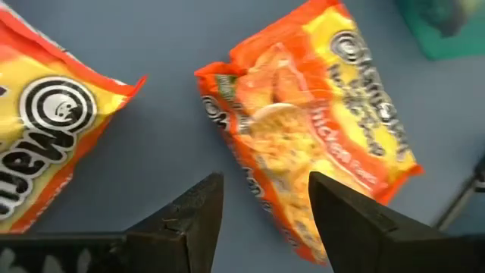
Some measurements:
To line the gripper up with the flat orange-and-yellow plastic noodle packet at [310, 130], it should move 3 cm to the right and 1 cm up.
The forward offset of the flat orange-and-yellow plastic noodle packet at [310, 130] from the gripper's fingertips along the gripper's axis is 4 cm.
